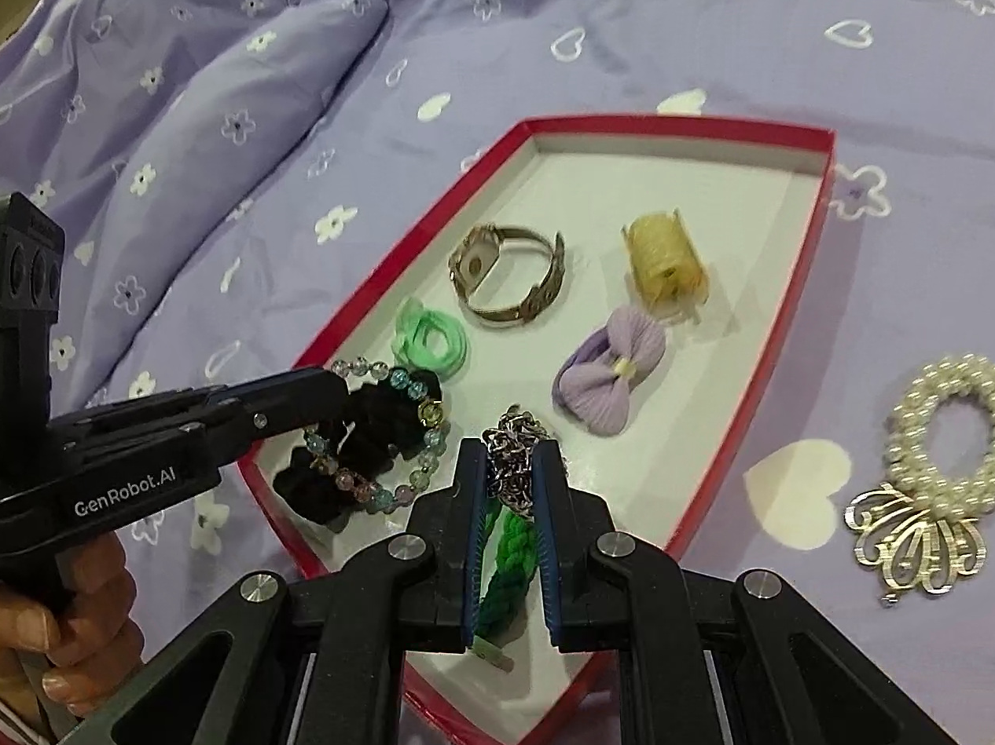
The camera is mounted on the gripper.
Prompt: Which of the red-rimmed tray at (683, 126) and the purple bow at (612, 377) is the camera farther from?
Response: red-rimmed tray

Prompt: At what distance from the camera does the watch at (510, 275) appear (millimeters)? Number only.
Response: 260

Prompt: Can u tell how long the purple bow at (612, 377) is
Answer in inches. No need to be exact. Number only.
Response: 2

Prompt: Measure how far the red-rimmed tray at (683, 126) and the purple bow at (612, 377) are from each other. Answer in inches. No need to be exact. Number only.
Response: 6

